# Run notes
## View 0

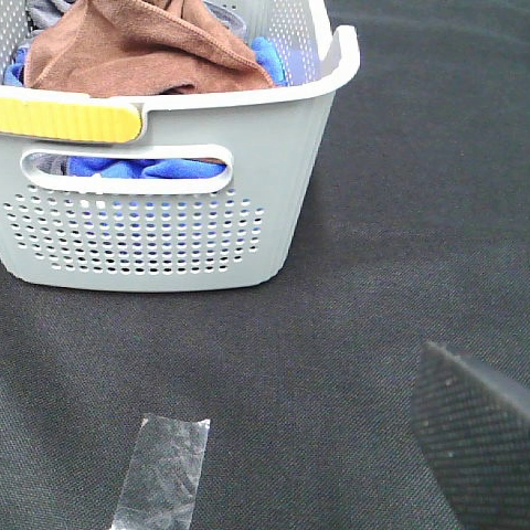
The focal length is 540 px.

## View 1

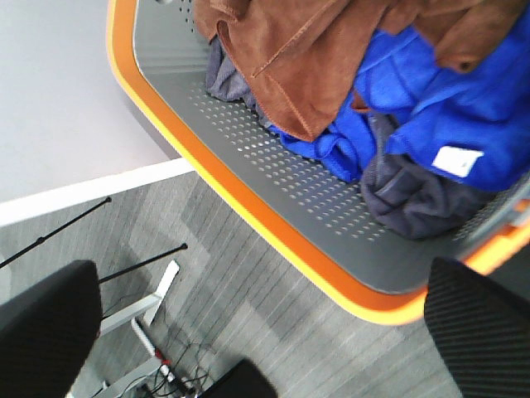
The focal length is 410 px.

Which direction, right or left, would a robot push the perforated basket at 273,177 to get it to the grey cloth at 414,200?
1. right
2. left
1.
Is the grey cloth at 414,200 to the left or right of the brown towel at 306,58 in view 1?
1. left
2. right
2.
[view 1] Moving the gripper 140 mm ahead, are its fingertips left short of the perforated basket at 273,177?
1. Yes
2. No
1.
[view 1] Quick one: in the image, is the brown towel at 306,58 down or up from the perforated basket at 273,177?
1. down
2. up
2.
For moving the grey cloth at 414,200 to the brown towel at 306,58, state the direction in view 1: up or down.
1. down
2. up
2.
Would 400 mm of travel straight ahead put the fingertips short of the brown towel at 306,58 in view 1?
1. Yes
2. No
2.
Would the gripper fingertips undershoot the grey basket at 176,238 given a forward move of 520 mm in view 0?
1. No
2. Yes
1.
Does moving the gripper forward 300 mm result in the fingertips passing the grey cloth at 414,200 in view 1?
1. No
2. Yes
2.
